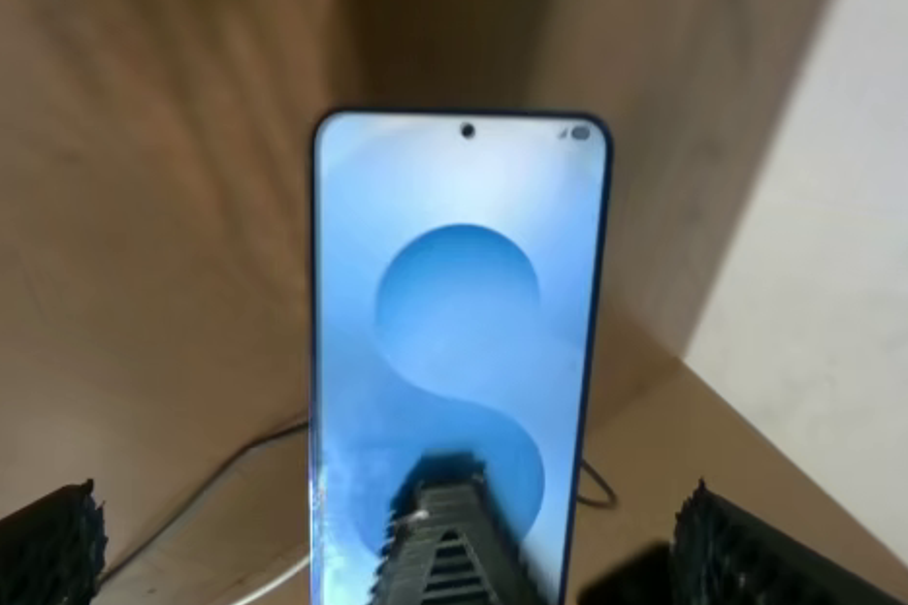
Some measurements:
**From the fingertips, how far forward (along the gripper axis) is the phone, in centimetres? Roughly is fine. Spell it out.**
Six centimetres

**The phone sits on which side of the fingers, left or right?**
Right

